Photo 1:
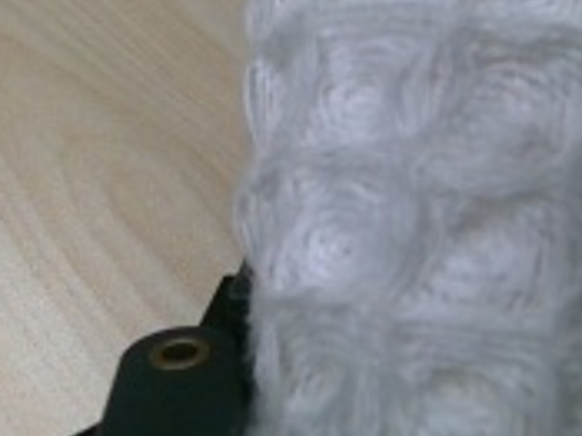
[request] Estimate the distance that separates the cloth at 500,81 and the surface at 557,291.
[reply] The cloth at 500,81 and the surface at 557,291 are 2cm apart.
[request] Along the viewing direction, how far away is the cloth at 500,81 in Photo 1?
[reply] The picture puts the cloth at 500,81 in Photo 1 at a depth of 7cm.
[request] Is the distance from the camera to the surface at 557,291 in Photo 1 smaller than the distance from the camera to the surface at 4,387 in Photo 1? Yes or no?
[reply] Yes.
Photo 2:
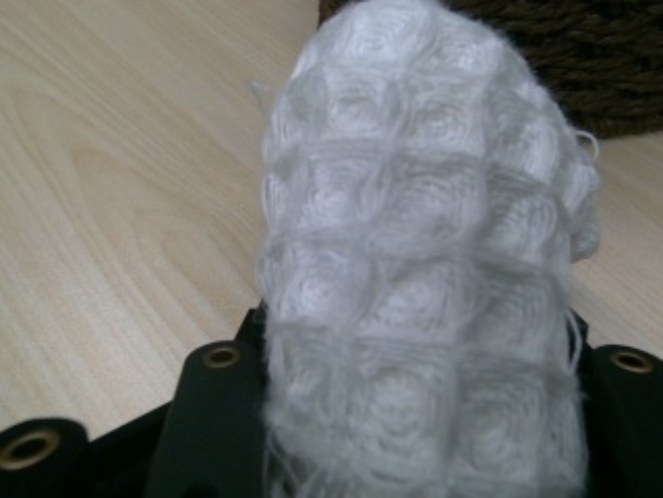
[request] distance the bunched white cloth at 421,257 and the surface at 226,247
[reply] In the real scene, the bunched white cloth at 421,257 and the surface at 226,247 are separated by 9cm, point to point.
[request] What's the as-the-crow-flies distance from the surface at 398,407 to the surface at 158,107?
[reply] A string stretched from the surface at 398,407 to the surface at 158,107 would measure 15cm.
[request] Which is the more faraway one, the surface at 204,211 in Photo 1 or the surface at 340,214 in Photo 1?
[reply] From the camera's viewpoint, the farther of the surface at 204,211 in Photo 1 and the surface at 340,214 in Photo 1 is the surface at 204,211 in Photo 1.
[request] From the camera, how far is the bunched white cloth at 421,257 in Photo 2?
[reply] The bunched white cloth at 421,257 in Photo 2 appears at a camera distance of 6cm.
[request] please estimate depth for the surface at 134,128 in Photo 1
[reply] The surface at 134,128 in Photo 1 lies at roughly 15cm from the camera.
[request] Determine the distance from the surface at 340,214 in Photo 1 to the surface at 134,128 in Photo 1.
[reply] The actual distance between the surface at 340,214 in Photo 1 and the surface at 134,128 in Photo 1 is close to 9cm.
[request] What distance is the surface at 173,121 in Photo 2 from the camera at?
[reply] The camera is separated from the surface at 173,121 in Photo 2 by 17cm.
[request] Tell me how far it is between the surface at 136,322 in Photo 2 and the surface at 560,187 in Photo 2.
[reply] The estimated distance from the surface at 560,187 in Photo 2 to the surface at 136,322 in Photo 2 is 12cm.
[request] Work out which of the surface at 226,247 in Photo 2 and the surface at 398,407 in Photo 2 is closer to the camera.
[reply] Looking at the surface at 226,247 in Photo 2 and the surface at 398,407 in Photo 2, the camera sits closer to the surface at 398,407 in Photo 2.
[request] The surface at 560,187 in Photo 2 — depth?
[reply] From where the picture was taken, the surface at 560,187 in Photo 2 is about 7cm away.
